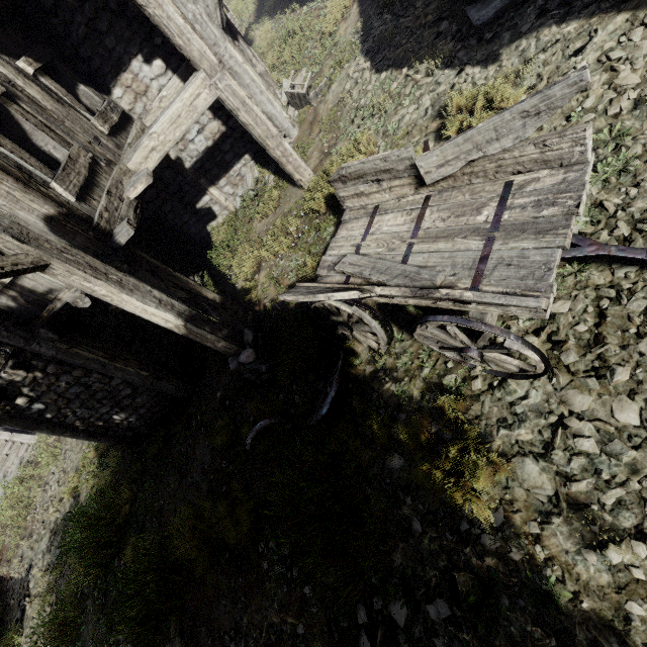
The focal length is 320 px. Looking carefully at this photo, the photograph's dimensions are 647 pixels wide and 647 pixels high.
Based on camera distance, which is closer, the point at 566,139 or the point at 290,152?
the point at 566,139

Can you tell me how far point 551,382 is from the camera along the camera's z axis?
3152 millimetres

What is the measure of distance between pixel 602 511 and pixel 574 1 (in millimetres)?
6224

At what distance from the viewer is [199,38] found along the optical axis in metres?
5.21

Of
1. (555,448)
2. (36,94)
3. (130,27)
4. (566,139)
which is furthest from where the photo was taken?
(130,27)

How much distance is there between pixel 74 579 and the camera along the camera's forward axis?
6.81 meters

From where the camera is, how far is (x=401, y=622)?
10.6 feet

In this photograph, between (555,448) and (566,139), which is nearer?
(566,139)

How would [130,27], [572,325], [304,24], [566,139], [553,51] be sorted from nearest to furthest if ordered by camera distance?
[566,139] < [572,325] < [553,51] < [130,27] < [304,24]

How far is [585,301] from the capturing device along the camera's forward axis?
320 centimetres

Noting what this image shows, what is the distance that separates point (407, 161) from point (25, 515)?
16.5 m

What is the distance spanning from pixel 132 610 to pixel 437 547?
5334mm

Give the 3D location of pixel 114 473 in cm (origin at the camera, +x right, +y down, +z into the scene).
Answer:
(-577, 415, 894)

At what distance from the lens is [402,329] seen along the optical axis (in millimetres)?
4430

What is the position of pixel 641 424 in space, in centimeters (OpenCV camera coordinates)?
(263, 83, 268)

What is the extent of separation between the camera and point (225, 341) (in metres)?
4.98

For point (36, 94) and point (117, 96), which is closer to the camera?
point (36, 94)

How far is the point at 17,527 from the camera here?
37.6 feet

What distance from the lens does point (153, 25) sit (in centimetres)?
648

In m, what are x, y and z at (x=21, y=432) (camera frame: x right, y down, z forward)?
(-14.07, 5.07, 15.08)

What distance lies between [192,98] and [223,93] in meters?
0.55

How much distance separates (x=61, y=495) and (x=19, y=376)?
731cm

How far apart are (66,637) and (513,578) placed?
9.27 meters
